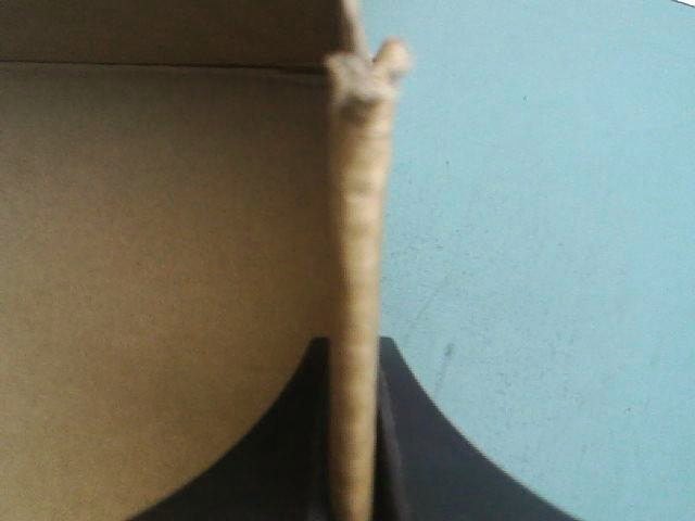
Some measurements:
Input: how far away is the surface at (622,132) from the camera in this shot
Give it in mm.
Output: 439 millimetres
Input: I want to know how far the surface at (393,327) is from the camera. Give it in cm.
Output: 39.0 centimetres
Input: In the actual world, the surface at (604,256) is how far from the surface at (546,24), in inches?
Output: 8.0 inches
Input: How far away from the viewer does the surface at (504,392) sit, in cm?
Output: 38.3 centimetres
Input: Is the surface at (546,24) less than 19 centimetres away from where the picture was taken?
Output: no
